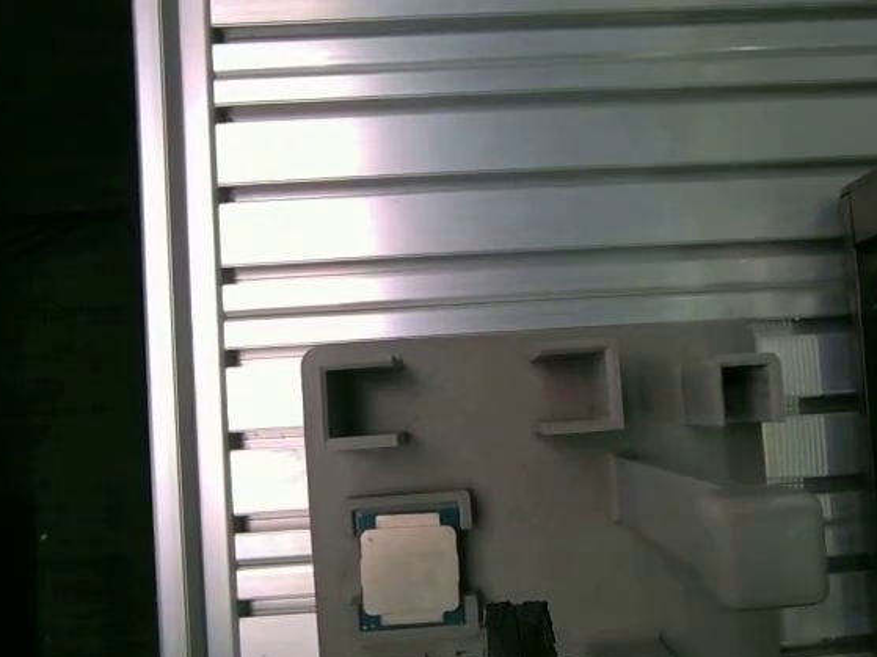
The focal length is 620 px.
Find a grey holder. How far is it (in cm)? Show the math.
Position in the image: (749, 540)
Edges: (708, 590), (726, 488)
Size in pixels = √((726 - 708)² + (590 - 488)²) = 104 px
True size ≈ 2.7 cm
Distance = focal length × true size / size in pixels = 620 × 2.7 / 104 = 16.1 cm
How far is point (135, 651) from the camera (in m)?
1.090
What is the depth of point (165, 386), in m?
0.294
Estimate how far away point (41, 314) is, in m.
1.097
